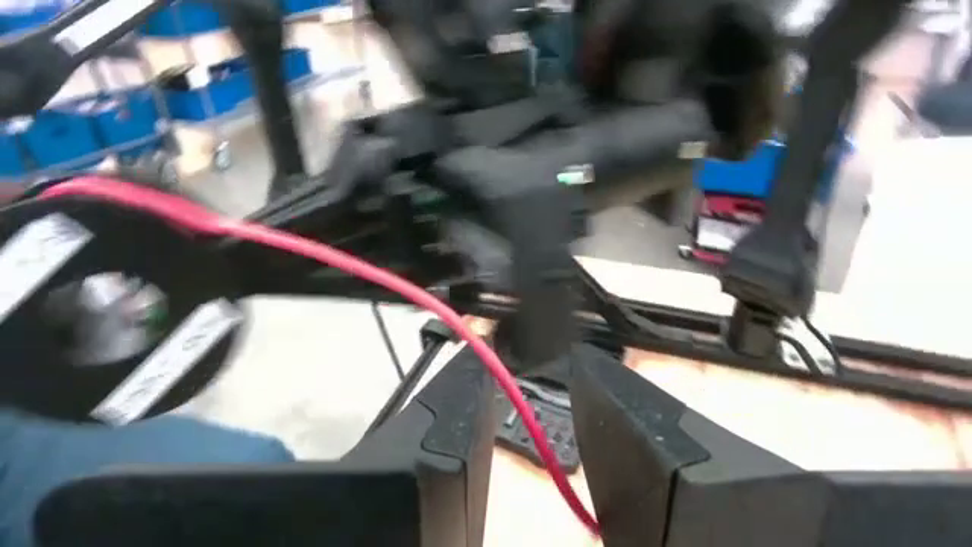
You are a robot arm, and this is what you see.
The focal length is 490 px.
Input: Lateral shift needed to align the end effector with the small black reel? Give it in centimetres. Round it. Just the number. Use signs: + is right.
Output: -11
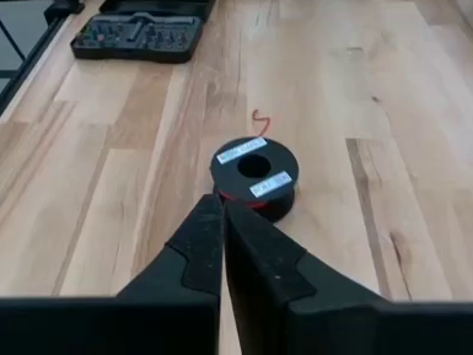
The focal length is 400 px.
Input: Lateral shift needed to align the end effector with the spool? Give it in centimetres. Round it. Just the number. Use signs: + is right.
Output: 4
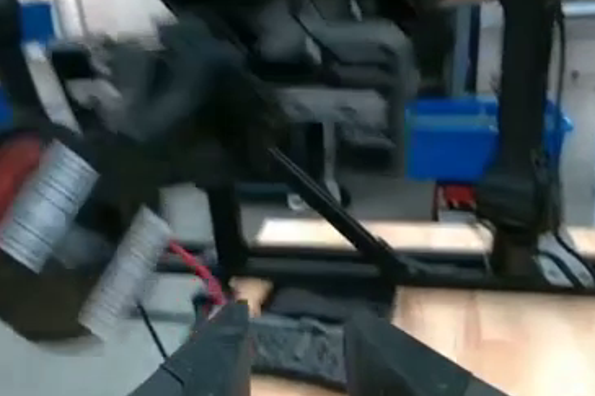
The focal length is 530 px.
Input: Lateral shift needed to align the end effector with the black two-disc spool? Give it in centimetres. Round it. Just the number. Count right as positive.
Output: -7
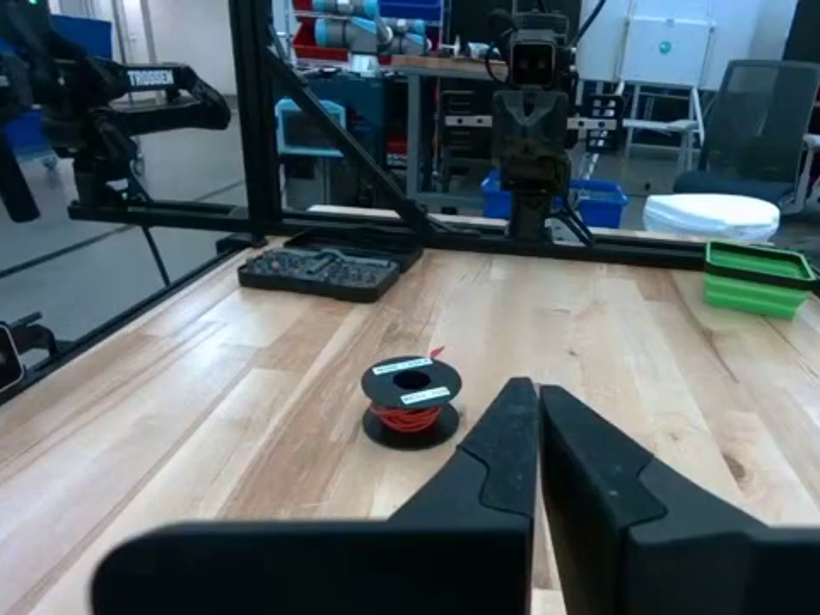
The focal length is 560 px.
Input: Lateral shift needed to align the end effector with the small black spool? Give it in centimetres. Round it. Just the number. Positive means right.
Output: -7
